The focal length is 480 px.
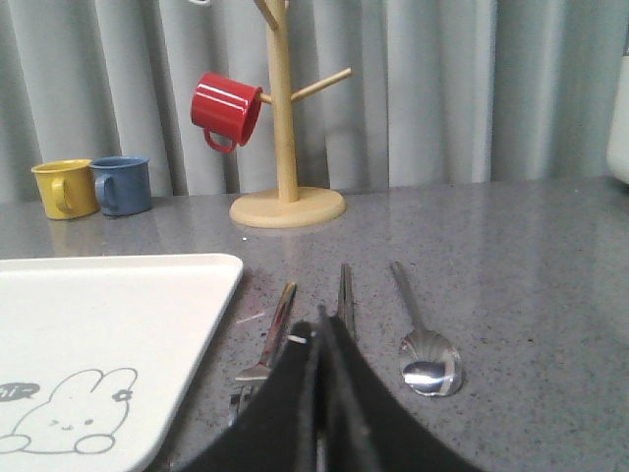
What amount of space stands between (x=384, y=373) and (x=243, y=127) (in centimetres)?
36.1

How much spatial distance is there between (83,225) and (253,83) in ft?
0.96

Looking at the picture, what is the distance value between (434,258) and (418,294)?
7.9cm

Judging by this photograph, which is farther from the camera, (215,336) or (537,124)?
(537,124)

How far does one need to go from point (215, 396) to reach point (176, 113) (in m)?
0.52

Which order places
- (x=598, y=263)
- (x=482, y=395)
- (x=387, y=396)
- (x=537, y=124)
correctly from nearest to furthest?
(x=387, y=396), (x=482, y=395), (x=598, y=263), (x=537, y=124)

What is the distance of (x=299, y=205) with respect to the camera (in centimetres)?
60.9

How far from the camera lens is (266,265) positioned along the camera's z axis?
1.511 ft

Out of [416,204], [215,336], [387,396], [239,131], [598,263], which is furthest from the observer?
[416,204]

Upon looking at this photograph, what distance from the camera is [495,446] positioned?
0.766 ft

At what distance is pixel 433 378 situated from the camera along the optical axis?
0.932ft

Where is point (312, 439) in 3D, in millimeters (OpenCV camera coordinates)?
(0, 30, 69)

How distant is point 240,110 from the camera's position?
0.56 m

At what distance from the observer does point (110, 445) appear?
0.25 metres

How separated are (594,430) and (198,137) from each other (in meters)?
0.61

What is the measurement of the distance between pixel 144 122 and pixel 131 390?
0.50m

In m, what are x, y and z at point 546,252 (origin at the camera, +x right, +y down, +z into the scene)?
(0.218, 0.026, 0.451)

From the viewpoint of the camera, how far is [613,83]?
0.65m

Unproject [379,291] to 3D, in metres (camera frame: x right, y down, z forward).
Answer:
(0.056, 0.055, 0.395)

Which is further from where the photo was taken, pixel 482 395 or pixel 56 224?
pixel 56 224

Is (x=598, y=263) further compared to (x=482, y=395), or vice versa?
(x=598, y=263)

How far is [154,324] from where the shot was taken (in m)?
0.36

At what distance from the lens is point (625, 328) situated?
0.32 m
